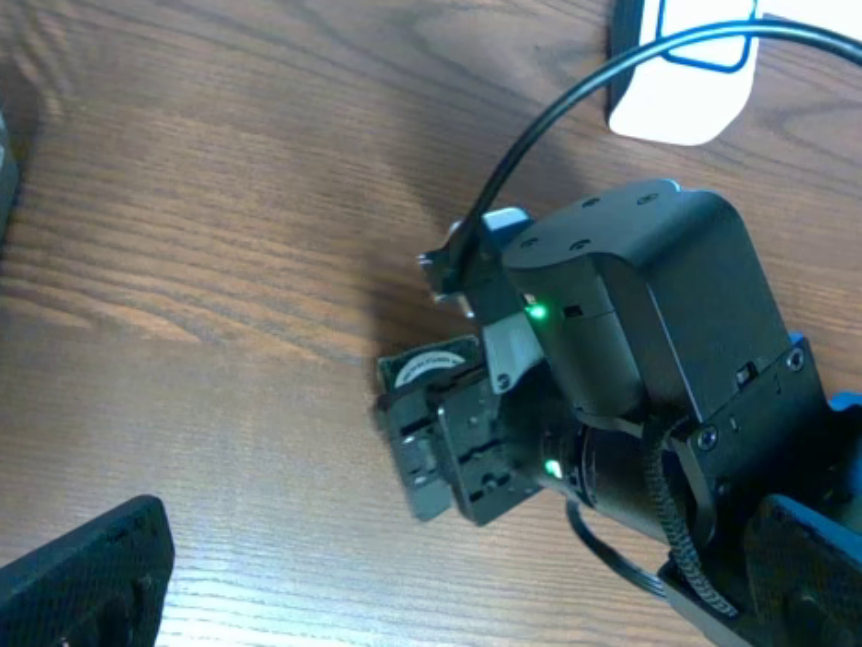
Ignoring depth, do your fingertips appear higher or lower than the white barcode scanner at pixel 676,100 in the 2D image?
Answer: lower
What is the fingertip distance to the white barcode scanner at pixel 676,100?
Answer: 40.2 centimeters
